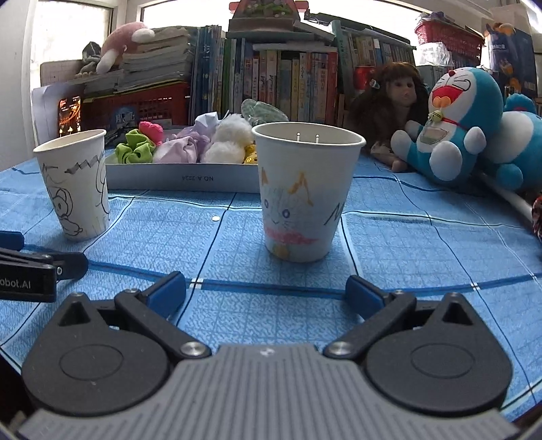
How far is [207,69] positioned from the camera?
0.52 m

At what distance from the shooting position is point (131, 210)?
23.6cm

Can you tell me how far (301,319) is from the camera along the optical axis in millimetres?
134

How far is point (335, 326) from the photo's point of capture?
129mm

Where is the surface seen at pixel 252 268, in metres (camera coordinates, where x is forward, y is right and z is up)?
(0.172, -0.012, -0.036)

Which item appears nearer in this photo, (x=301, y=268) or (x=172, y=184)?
(x=301, y=268)

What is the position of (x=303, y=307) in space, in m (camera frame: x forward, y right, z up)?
(0.142, 0.021, -0.054)

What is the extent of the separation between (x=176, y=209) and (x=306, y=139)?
141mm

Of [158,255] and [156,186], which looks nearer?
[158,255]

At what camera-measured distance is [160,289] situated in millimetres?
104

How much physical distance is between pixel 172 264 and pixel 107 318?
0.320ft

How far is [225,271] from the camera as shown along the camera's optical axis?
0.17 m

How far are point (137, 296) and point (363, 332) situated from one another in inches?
3.25

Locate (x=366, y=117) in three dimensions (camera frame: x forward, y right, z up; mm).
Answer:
(476, 205, 208)

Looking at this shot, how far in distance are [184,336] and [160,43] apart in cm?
69.1

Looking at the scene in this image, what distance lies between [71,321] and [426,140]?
1.549 ft

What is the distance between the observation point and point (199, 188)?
0.912 ft

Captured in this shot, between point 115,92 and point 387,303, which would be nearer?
point 387,303

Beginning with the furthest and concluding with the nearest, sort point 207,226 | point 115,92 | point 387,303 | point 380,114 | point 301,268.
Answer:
point 115,92
point 380,114
point 207,226
point 301,268
point 387,303

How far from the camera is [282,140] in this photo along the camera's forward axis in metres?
0.14

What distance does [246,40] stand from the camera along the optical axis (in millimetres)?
507

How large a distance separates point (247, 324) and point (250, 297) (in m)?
0.02

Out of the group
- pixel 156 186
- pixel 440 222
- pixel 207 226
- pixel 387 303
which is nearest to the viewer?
pixel 387 303
